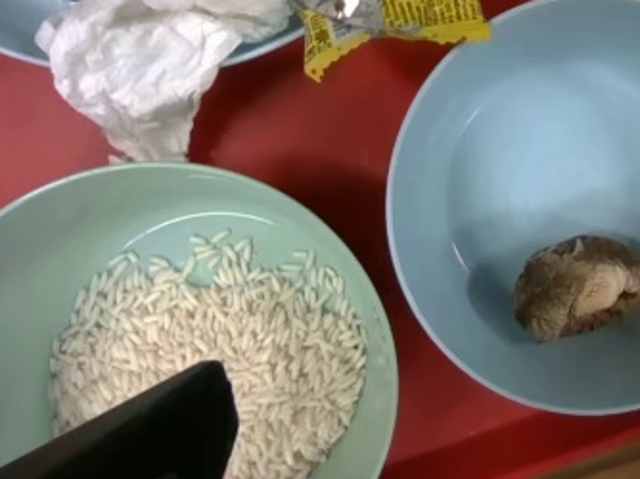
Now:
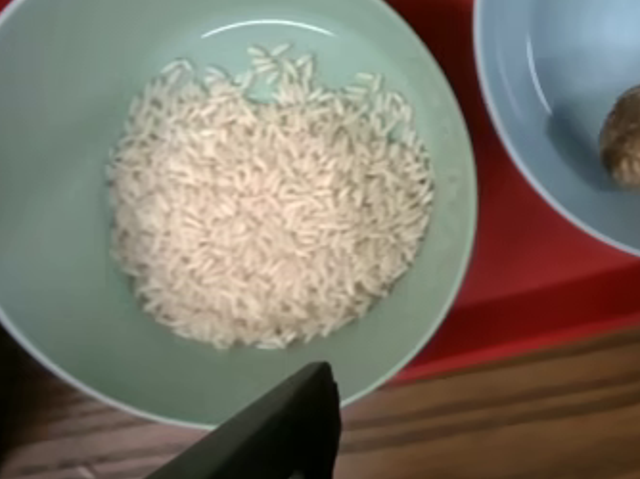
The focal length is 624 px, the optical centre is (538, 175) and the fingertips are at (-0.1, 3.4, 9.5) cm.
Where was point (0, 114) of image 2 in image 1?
out of view
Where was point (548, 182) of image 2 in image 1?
[462, 350]
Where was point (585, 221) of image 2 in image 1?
[496, 383]
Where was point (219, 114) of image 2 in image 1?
[162, 300]
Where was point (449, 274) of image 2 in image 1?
[382, 433]
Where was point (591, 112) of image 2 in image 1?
[504, 273]
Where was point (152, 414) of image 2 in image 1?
out of view
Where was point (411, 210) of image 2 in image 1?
[345, 376]
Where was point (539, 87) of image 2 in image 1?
[458, 252]
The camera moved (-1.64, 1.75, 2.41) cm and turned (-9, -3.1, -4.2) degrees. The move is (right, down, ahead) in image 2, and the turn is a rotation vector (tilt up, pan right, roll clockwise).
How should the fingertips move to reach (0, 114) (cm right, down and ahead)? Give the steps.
Same point in image 1: out of view, so can't triangulate
Depth by eye ≈ 14.4 cm
Right of the camera ≈ -12.6 cm
Down from the camera ≈ -1.4 cm
From the fingertips = (right, down, depth) − fingertips = (-12.6, -1.4, 14.4) − (-0.1, 3.4, 9.5) = (-12.5, -4.8, 4.9) cm
Is that point where the fingertips would close? no
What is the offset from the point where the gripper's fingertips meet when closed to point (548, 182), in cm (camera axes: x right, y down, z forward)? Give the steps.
Same point in image 1: (462, 350)
Lens distortion: small
Without the rotation = (462, 350) rotated by (9, 3.1, 4.2) degrees = (489, 243)
Disparity in y = 243 − 182 = 61 px
Pixels from centre = 243 − 175 = 68 px
Depth = (focal length × move down − pixels from centre × move ahead) ÷ disparity = (624 × 1.75 − 68 × 2.41) ÷ 61 = (1092 − 163.88) ÷ 61 = 928.12 ÷ 61 = 15.2 cm
Right of the camera = (x − centre x) × depth ÷ focal length = (548 − 538) × 15.2 ÷ 624 = 0.2 cm
Down from the camera = (y − centre y) × depth ÷ focal length = (182 − 175) × 15.2 ÷ 624 = 0.2 cm
From the fingertips = (right, down, depth) − fingertips = (0.2, 0.2, 15.2) − (-0.1, 3.4, 9.5) = (0.3, -3.2, 5.7) cm
Is that point where the fingertips would close? no
